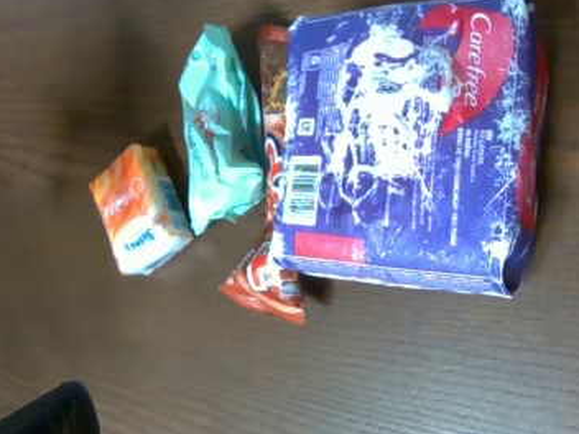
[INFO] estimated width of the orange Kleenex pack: 5 centimeters.
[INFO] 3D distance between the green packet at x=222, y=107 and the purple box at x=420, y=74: 14 centimeters.
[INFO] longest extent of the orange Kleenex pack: 8 centimeters.
